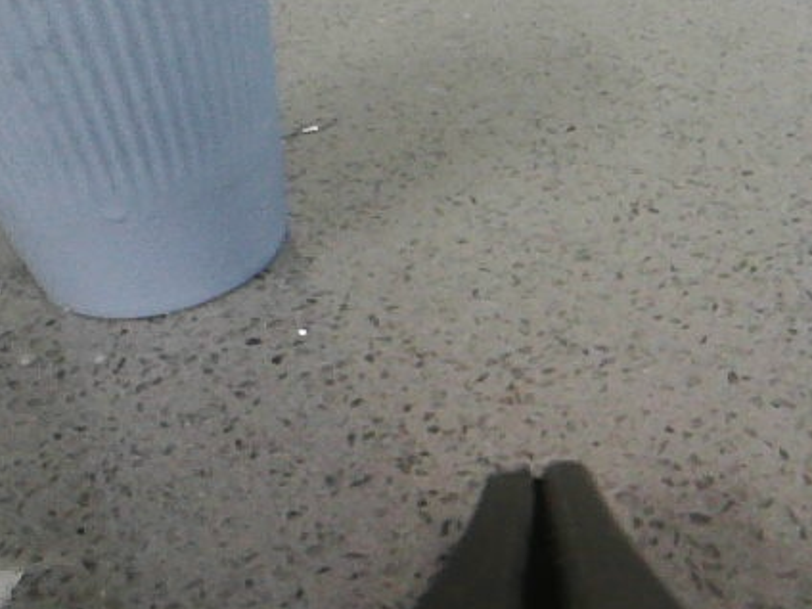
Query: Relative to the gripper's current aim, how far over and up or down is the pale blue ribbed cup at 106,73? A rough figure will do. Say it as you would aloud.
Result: Left by eight centimetres; up by five centimetres
